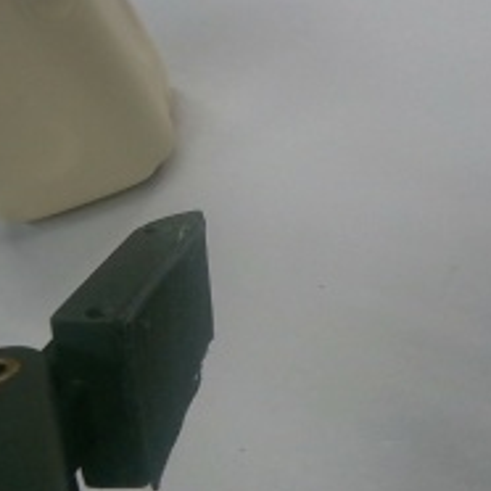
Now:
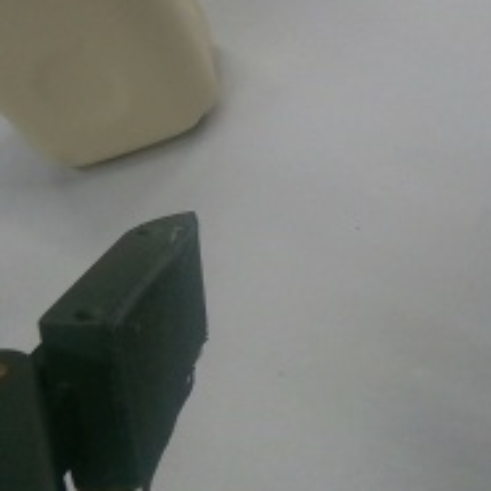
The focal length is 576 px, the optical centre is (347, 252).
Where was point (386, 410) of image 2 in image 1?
[360, 479]
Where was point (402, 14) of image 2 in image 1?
[361, 52]
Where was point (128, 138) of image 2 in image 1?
[80, 191]
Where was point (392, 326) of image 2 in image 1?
[362, 386]
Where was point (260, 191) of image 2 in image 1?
[220, 243]
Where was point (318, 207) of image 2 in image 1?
[281, 259]
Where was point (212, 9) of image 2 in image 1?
[167, 49]
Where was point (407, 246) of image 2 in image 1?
[376, 299]
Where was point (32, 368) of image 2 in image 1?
on the gripper
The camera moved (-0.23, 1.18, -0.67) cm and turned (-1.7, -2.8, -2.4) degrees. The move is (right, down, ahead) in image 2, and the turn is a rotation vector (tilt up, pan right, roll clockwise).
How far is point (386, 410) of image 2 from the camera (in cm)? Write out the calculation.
In image 1: (360, 479)
Lens distortion: small
Corrected for the turn = (360, 479) rotated by (1.7, 2.8, 2.4) degrees = (379, 461)
Shift in y = 461 - 410 = 51 px
Pixels from centre = 461 - 252 = 209 px
Depth = (focal length × move down - pixels from centre × move ahead) / shift = (576 × 1.18 - 209 × (-0.67)) / 51 = (679.68 - (-140.03)) / 51 = 819.71 / 51 = 16.1 cm
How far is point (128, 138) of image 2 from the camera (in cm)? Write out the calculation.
In image 1: (80, 191)
Lens distortion: small
Corrected for the turn = (80, 191) rotated by (1.7, 2.8, 2.4) degrees = (116, 165)
Shift in y = 165 - 138 = 27 px
Pixels from centre = 165 - 252 = -87 px
Depth = (focal length × move down - pixels from centre × move ahead) / shift = (576 × 1.18 - (-87) × (-0.67)) / 27 = (679.68 - 58.29) / 27 = 621.39 / 27 = 23.0 cm
